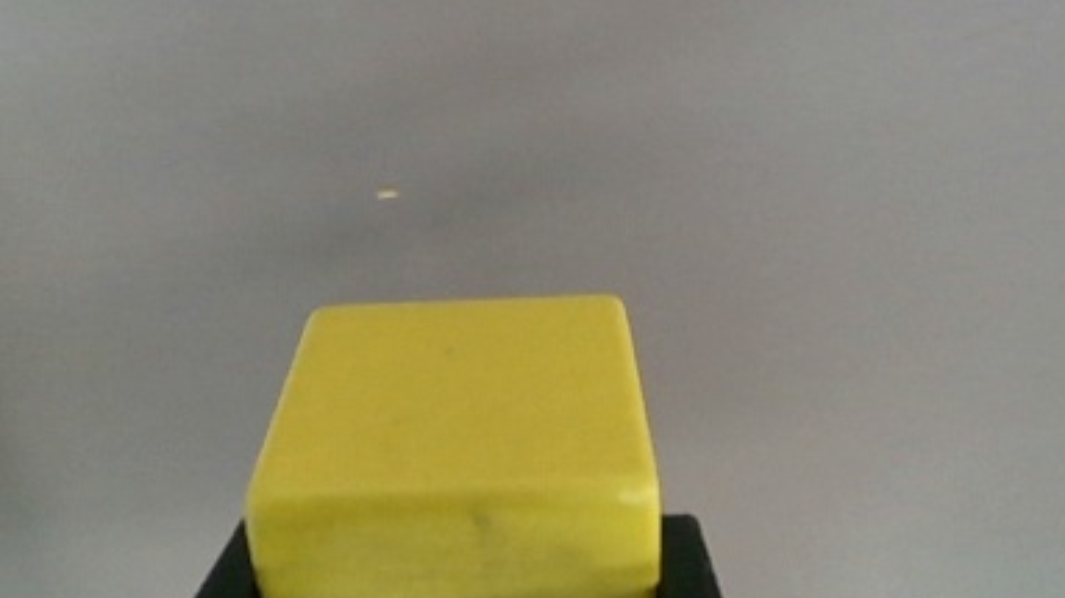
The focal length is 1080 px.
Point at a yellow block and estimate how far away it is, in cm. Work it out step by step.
Position in the image: (457, 474)
Edge pixels: (252, 550), (657, 535)
Apparent size = √((657 − 252)² + (550 − 535)²) = 405 px
True size ≈ 4.8 cm
Depth = focal length × true size / apparent size = 1080 × 4.8 / 405 = 12.8 cm
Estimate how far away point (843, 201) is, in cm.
46.0
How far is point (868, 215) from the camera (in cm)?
46.1
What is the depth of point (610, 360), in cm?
15.2
